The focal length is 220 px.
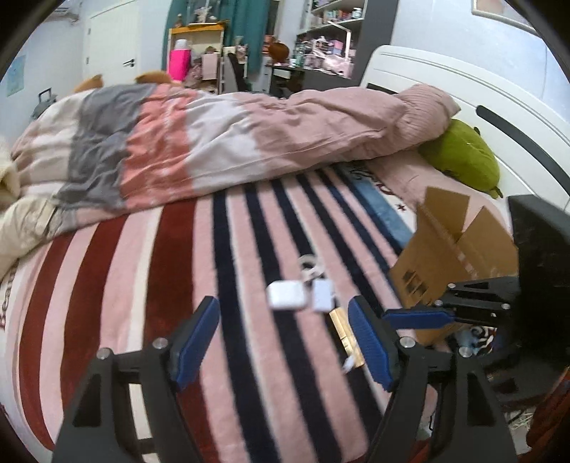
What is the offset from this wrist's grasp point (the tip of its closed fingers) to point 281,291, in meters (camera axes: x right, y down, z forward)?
(-0.003, 0.034, 0.163)

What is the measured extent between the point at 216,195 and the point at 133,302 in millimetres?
282

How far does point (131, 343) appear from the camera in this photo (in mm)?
205

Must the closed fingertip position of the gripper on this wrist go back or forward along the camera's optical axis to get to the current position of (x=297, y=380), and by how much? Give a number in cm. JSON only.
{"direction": "forward", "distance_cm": 8.9}

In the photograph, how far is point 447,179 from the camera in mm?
555

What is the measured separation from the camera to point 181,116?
38.4 centimetres

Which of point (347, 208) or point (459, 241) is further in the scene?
point (347, 208)

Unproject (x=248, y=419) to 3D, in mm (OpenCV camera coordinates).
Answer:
(-39, 193, 176)

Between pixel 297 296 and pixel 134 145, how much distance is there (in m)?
0.434

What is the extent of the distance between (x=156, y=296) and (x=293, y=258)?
0.220m

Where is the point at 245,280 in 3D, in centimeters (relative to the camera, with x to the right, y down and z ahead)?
(-5.5, 5.7, 31.1)

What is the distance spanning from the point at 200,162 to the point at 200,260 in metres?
0.209

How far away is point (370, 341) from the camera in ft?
0.267

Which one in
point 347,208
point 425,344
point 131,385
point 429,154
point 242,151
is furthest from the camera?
point 429,154

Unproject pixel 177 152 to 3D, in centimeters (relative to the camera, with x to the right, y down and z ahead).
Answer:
(-22.0, -18.2, 38.7)

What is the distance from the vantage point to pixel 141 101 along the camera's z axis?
1.271 feet

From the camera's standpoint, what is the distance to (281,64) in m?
1.615

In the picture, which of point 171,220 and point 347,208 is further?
point 347,208

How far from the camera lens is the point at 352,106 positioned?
1.550ft

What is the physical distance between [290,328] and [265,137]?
1.277 ft

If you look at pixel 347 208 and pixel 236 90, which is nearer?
pixel 347 208

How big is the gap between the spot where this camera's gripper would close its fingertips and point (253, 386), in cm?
15.4

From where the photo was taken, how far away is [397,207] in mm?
520

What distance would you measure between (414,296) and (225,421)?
31.0 centimetres

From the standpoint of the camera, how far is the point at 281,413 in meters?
0.187

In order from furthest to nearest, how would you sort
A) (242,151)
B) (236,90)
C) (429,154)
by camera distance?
(236,90) > (429,154) > (242,151)

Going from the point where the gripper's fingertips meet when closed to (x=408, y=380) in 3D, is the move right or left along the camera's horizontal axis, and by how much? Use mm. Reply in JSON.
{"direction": "right", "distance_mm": 42}
